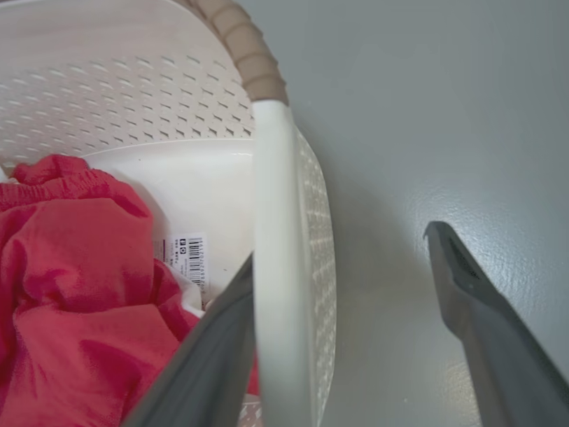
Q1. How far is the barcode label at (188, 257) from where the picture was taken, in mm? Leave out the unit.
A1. 235

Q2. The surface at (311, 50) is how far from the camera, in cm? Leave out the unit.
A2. 23.5

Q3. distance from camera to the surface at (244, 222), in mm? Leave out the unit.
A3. 226

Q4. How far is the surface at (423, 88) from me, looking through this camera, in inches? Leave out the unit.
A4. 8.1

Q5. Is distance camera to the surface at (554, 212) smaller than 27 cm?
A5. Yes.

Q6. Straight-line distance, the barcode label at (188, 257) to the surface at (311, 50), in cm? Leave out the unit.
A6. 16.1

